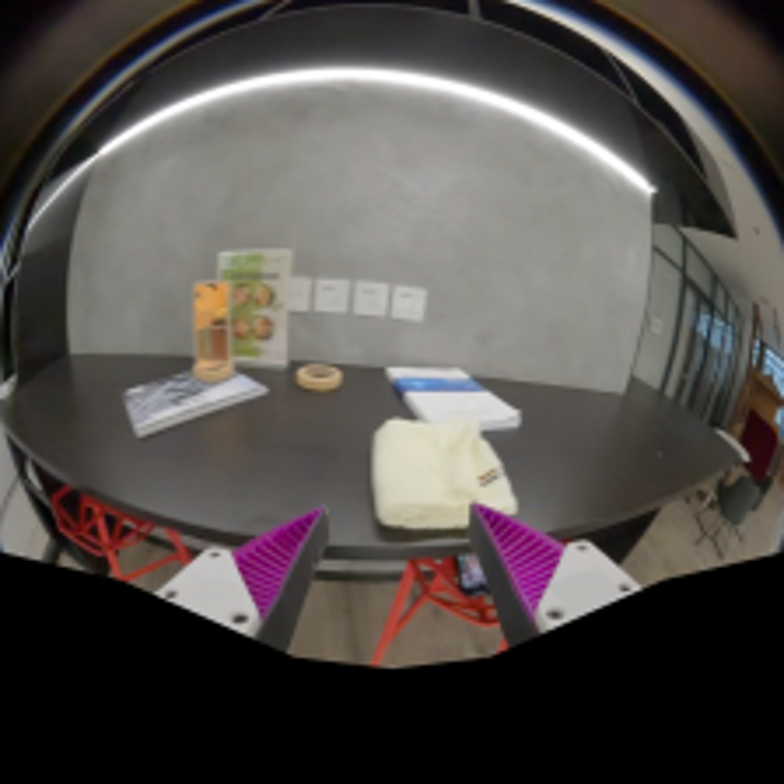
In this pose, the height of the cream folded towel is 5 centimetres.
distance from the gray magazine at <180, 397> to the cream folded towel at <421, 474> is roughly 51 centimetres
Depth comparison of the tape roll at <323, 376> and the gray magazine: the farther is the tape roll.
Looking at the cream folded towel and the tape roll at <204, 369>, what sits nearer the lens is the cream folded towel.
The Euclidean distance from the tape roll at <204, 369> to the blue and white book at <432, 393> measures 52 centimetres.
